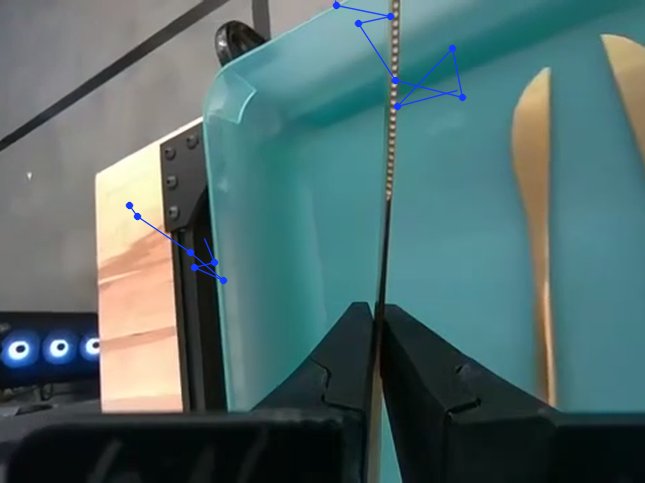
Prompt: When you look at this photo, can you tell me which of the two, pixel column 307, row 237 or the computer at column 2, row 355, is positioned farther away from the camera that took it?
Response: computer at column 2, row 355

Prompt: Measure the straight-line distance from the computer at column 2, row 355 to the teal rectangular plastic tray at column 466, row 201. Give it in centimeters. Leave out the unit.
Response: 156.7

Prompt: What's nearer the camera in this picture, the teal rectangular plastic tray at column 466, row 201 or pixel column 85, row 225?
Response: teal rectangular plastic tray at column 466, row 201

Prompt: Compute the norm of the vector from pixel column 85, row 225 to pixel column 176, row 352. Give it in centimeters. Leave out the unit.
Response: 196.3

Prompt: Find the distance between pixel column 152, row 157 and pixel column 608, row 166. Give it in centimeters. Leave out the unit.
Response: 29.0

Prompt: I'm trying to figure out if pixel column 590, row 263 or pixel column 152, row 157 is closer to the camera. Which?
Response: pixel column 590, row 263

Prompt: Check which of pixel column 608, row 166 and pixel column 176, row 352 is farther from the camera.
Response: pixel column 176, row 352

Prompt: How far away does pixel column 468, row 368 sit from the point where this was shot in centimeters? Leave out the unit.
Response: 7.0

